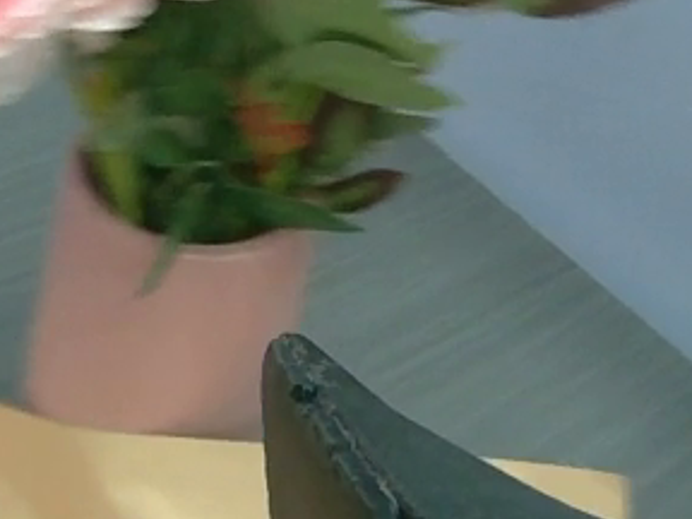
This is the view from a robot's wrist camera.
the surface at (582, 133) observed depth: 79.2cm
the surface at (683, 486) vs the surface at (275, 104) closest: the surface at (275, 104)
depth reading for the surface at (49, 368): 38.4cm
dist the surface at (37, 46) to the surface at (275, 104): 11.1cm
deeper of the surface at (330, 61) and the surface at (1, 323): the surface at (1, 323)
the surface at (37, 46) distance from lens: 17.4cm
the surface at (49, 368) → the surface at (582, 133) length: 51.1cm
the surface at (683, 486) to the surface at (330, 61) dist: 50.6cm
